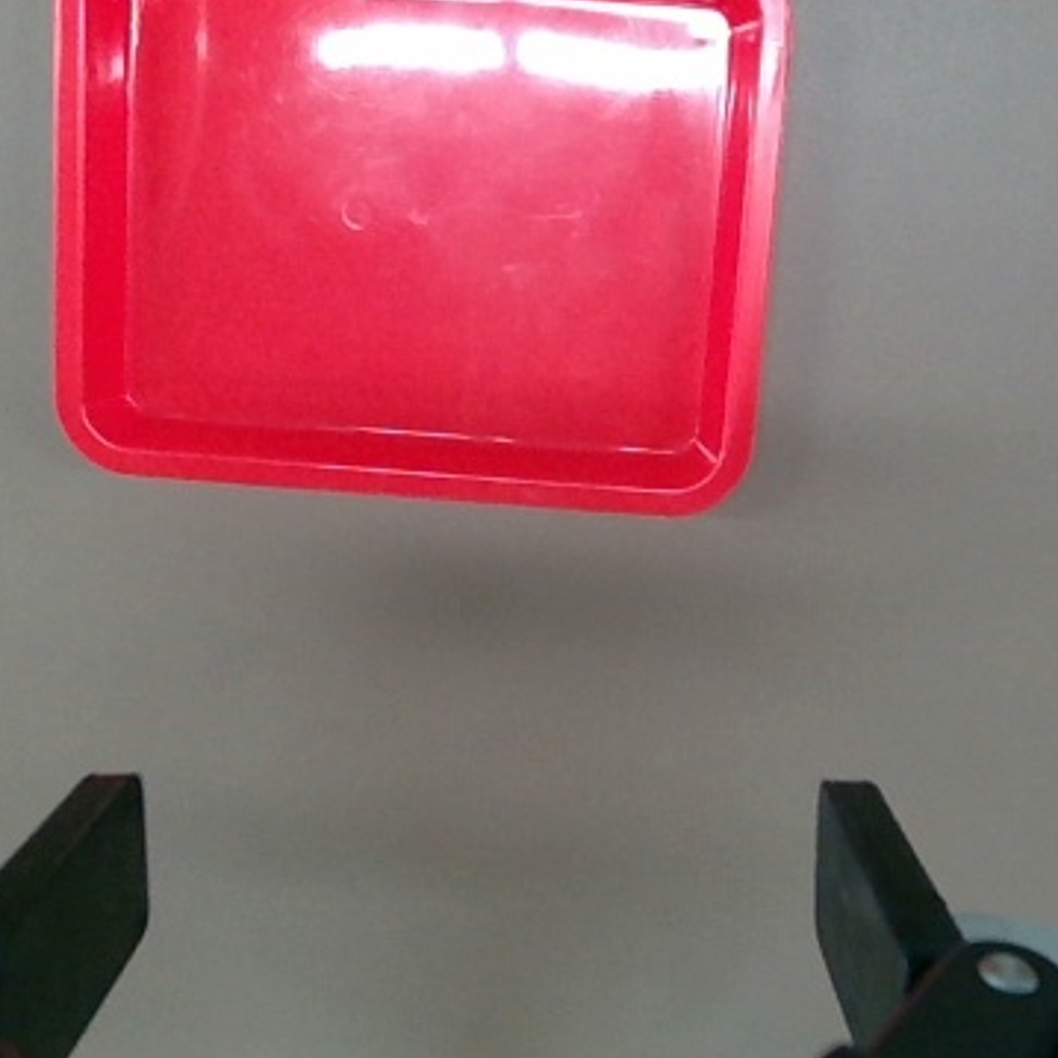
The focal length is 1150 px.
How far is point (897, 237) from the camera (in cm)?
54.9
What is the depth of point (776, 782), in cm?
59.2
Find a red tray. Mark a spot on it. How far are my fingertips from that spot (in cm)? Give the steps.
Where the fingertips would meet: pixel (485, 804), depth ≈ 16.4 cm
Red tray: pixel (419, 190), depth ≈ 54.9 cm
Forward = object depth - fingertip depth = 54.9 - 16.4 = 38.5 cm
Right of the fingertips ≈ -5.6 cm
Down from the fingertips ≈ -15.0 cm
Straight-line distance = sqrt(forward^2 + right^2 + down^2) = sqrt(38.5^2 + (-5.6)^2 + (-15.0)^2) = 41.7 cm
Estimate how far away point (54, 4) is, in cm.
51.1
